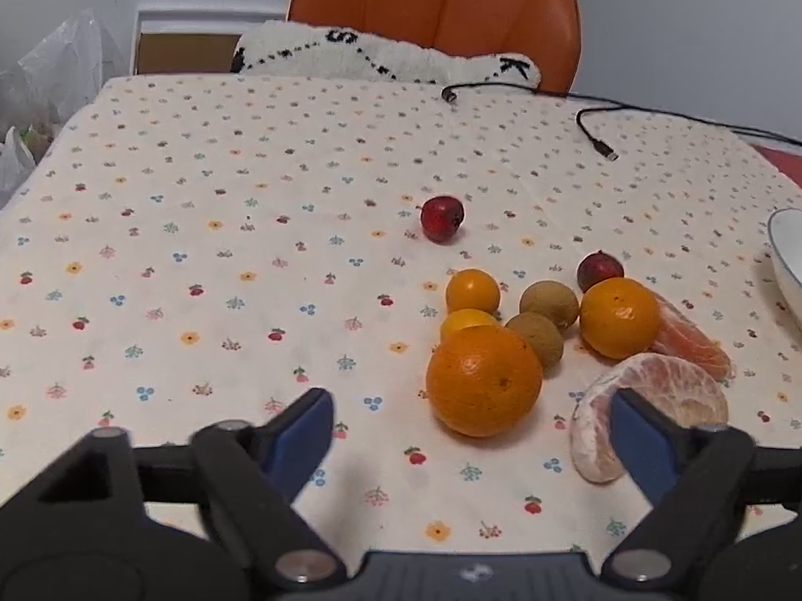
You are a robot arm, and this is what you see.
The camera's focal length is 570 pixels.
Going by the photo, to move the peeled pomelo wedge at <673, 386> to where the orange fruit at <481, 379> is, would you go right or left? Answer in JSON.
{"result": "left"}
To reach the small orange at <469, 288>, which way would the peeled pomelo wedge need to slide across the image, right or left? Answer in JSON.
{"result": "left"}
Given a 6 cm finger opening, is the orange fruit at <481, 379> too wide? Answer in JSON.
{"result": false}
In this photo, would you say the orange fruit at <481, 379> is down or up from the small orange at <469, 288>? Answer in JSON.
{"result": "down"}
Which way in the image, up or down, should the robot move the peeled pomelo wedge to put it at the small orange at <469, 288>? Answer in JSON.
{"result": "up"}
